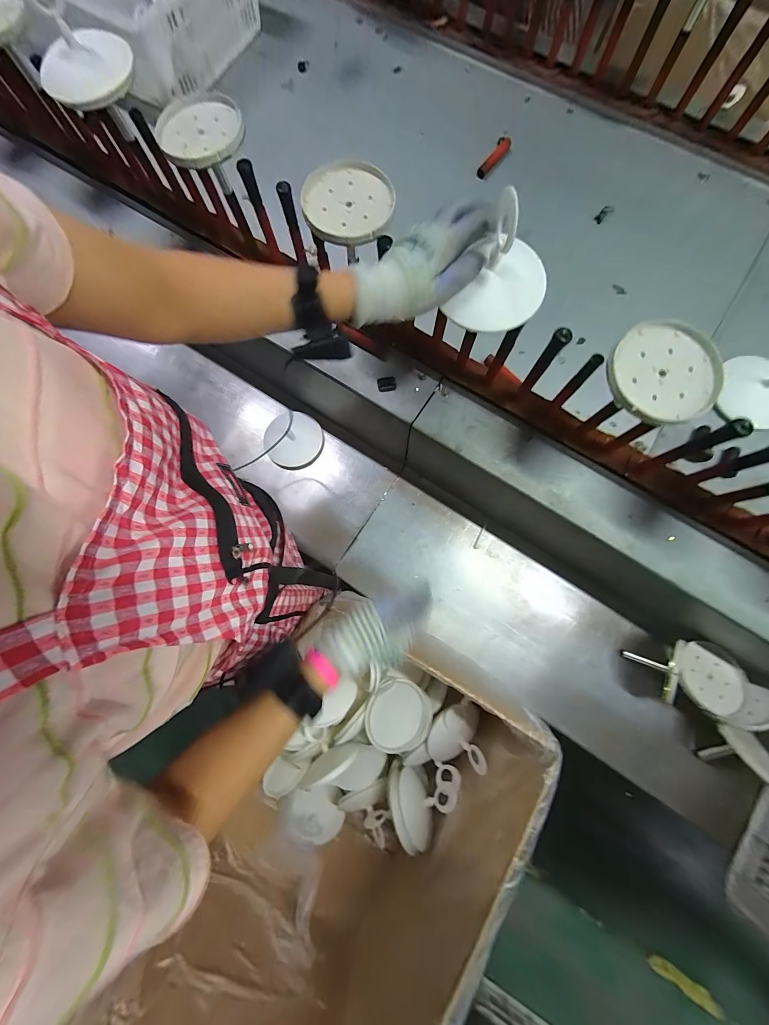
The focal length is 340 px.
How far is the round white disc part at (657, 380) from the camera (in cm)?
35.7
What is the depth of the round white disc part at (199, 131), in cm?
43.8
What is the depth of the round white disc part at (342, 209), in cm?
41.0
